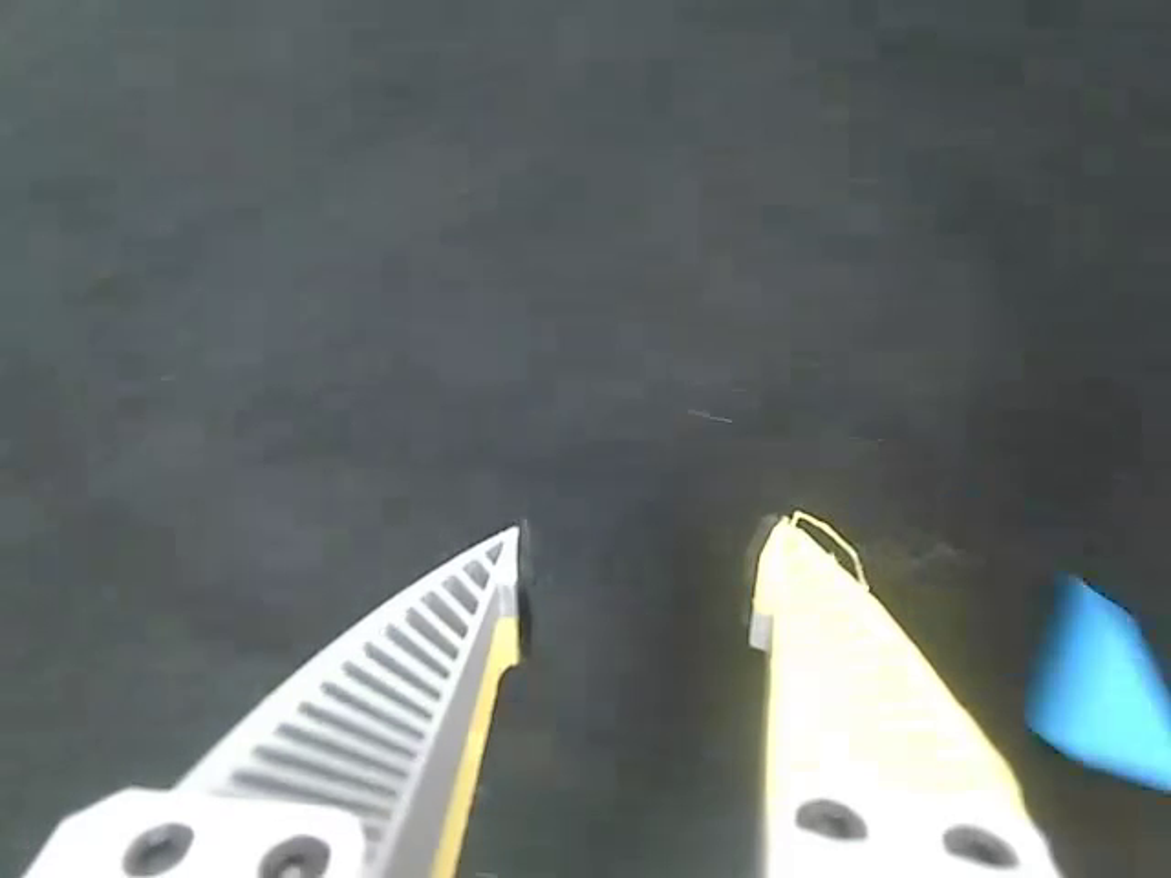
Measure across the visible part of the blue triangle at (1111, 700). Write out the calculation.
Actual span ~ 3.0 cm
Edges: (1093, 767), (1134, 623)
Apparent span = sqrt((1134 - 1093)**2 + (767 - 623)**2) = 150 px
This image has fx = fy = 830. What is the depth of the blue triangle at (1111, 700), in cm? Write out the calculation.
Distance = focal length * actual span / apparent span = 830 * 3.0 / 150 = 16.6 cm
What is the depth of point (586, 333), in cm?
17.0
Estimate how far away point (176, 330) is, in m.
0.17
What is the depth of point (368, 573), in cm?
17.7
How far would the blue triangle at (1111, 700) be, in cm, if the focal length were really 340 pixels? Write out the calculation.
Distance = focal length * actual span / apparent span = 340 * 3.0 / 150 = 6.8 cm
